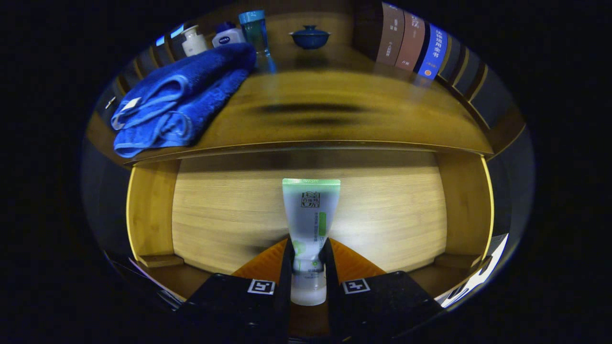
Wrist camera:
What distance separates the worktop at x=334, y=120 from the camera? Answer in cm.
Depth: 10.4 cm.
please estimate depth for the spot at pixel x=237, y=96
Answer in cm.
12.1 cm.
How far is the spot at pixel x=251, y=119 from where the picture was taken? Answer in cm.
The spot at pixel x=251, y=119 sits about 10.7 cm away.
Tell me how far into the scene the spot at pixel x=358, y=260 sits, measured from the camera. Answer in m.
The depth is 0.091 m.
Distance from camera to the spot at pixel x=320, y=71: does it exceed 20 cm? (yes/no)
no
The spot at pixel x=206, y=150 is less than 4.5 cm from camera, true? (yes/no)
no
